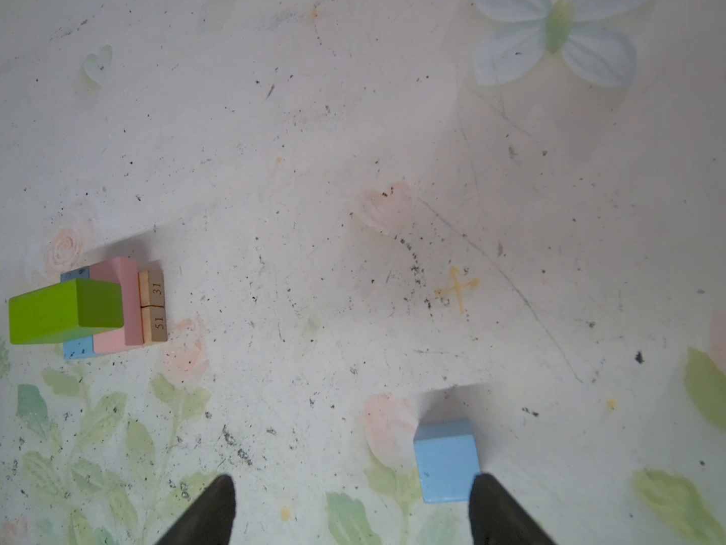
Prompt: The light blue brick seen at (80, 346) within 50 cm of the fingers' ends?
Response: yes

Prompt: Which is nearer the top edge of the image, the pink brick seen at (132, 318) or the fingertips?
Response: the pink brick seen at (132, 318)

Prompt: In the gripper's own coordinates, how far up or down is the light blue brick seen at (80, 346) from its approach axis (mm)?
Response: 49 mm down

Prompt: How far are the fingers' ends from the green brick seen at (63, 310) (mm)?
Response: 213 mm

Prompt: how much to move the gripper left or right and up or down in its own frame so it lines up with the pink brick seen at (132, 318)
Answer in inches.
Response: 6.0 in to the left, 1.2 in down

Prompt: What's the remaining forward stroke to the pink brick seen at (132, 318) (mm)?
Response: 149 mm

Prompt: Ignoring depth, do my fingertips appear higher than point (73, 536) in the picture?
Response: yes

